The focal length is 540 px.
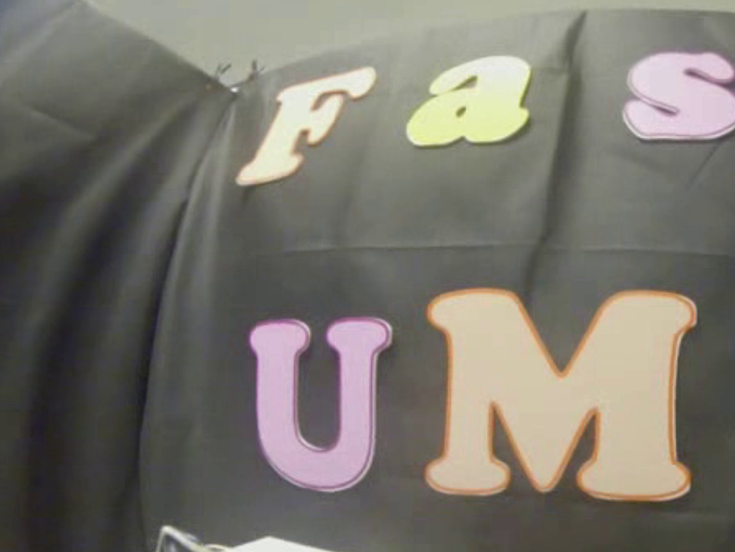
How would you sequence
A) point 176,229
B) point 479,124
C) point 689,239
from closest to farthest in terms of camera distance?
1. point 689,239
2. point 479,124
3. point 176,229

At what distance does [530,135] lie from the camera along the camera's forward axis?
0.814m

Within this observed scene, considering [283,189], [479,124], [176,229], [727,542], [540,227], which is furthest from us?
[176,229]

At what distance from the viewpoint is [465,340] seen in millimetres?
741

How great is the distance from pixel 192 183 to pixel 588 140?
3.016ft

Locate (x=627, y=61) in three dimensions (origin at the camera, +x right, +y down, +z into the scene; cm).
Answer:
(39.5, -46.3, 80.3)

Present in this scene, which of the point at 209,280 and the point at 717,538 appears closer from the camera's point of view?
the point at 717,538

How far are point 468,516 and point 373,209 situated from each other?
1.896ft

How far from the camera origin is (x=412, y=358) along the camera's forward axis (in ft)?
2.536

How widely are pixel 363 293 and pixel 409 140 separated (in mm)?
324

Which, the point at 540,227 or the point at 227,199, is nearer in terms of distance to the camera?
the point at 540,227

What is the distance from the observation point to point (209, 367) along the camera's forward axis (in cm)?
99.6

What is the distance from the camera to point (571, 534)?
0.581m

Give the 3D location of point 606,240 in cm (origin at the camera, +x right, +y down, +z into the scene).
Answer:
(32.9, -6.6, 69.5)

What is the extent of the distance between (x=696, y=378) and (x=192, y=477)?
921 millimetres

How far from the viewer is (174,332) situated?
1.089 m

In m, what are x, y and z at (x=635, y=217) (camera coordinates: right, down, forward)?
(0.370, -0.109, 0.687)

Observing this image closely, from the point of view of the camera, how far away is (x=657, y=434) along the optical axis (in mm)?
569

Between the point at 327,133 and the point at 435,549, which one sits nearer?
the point at 435,549

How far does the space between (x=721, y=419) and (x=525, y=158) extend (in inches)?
21.16

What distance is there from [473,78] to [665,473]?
837mm

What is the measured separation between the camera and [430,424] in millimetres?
728

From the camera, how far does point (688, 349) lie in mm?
586
